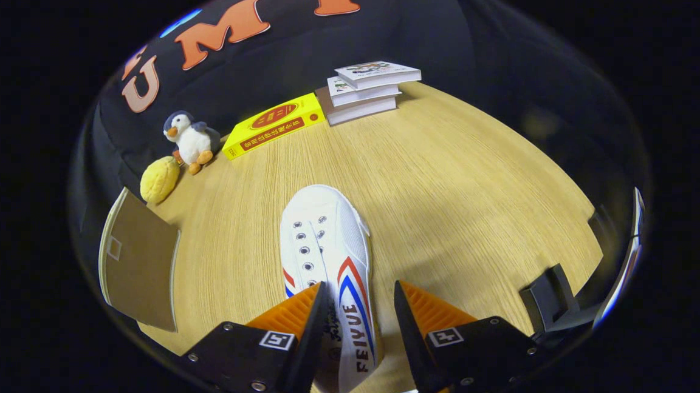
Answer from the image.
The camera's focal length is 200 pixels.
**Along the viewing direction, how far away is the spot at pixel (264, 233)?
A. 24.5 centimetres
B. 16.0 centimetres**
A

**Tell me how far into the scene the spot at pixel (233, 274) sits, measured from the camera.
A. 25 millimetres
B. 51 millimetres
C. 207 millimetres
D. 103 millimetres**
C

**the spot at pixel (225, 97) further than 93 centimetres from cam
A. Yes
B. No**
B

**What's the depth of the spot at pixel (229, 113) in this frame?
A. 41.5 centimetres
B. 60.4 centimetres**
B

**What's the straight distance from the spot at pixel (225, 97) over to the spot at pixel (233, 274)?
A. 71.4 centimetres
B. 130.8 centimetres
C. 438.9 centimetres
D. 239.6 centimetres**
A

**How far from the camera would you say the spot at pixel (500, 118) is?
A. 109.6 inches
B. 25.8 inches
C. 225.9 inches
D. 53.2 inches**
B

